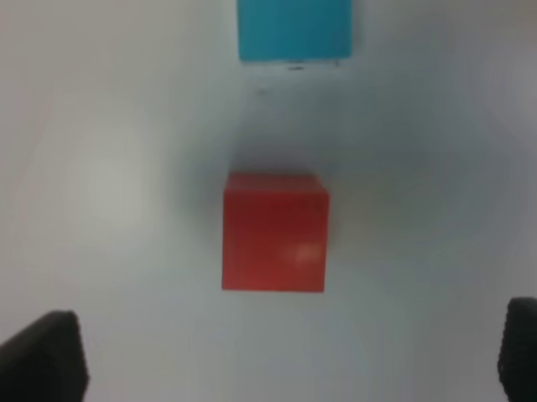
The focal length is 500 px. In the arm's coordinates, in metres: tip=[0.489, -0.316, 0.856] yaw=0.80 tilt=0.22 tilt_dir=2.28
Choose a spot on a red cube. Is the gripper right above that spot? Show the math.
Red cube: pixel (275, 231)
Spot straight below the gripper: (274, 247)
Offset right in the picture: about 0.000 m
Offset up in the picture: about 0.007 m
Picture right, in the arm's axes = (cos(yaw), sin(yaw)) = (cos(0.80), sin(0.80)) = (0.697, 0.717)
Picture up, in the arm's axes = (-sin(yaw), cos(yaw)) = (-0.717, 0.697)
Move = offset right * picture right + offset up * picture up = 0.000 * (0.697, 0.717) + 0.007 * (-0.717, 0.697) = (-0.005, 0.005) m
Goal = tip + move = (0.489, -0.316) + (-0.005, 0.005) = (0.484, -0.311) m
Length of the move = sqrt((-0.005)^2 + 0.005^2) = 0.007 m
Lined up (within 0.02 m)? 0.007 < 0.02, so yes
